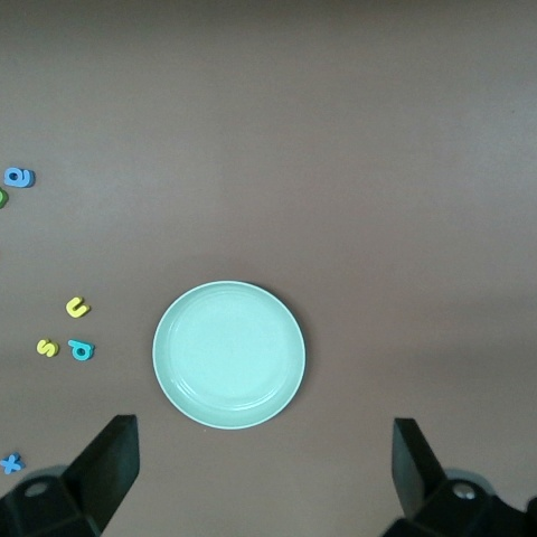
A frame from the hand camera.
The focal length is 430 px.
Fingertips to the blue plate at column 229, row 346: how far?
A) 27.5 cm B) 42.4 cm
=> B)
